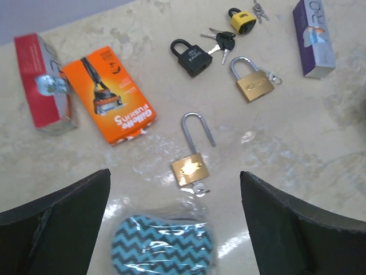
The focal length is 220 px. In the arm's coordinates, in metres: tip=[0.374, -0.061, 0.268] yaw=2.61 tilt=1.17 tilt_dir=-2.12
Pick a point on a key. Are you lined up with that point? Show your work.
Key: pixel (197, 187)
Going straight down, the gripper lands at: (174, 200)
Error right in the picture: about 0.041 m
Error up in the picture: about 0.022 m
Picture right, in the arm's axes = (cos(yaw), sin(yaw)) = (cos(2.61), sin(2.61)) = (-0.862, 0.507)
Picture up, in the arm's axes = (-sin(yaw), cos(yaw)) = (-0.507, -0.862)
Move = error right * picture right + error up * picture up = 0.041 * (-0.862, 0.507) + 0.022 * (-0.507, -0.862) = (-0.046, 0.002) m
Goal = tip + move = (0.374, -0.061) + (-0.046, 0.002) = (0.328, -0.059) m
Distance to move = sqrt((-0.046)^2 + 0.002^2) = 0.046 m
Lined up (within 0.02 m)? 0.046 >= 0.02, so no
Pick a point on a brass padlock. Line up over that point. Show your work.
Brass padlock: pixel (253, 84)
Going straight down, the gripper lands at: (174, 200)
Error right in the picture: about 0.158 m
Error up in the picture: about 0.225 m
Picture right, in the arm's axes = (cos(yaw), sin(yaw)) = (cos(2.61), sin(2.61)) = (-0.862, 0.507)
Picture up, in the arm's axes = (-sin(yaw), cos(yaw)) = (-0.507, -0.862)
Move = error right * picture right + error up * picture up = 0.158 * (-0.862, 0.507) + 0.225 * (-0.507, -0.862) = (-0.250, -0.114) m
Goal = tip + move = (0.374, -0.061) + (-0.250, -0.114) = (0.124, -0.175) m
Distance to move = sqrt((-0.250)^2 + (-0.114)^2) = 0.275 m
Lined up before moving (within 0.02 m)? 0.275 >= 0.02, so no
